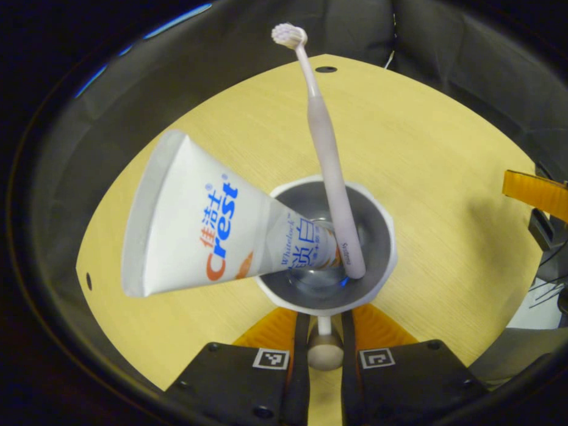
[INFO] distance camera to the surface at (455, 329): 133 mm
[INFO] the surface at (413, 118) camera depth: 285 mm
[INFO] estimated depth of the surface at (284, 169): 293 mm
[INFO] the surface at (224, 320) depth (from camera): 227 mm
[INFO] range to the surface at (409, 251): 201 mm
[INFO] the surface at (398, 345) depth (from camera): 60 mm
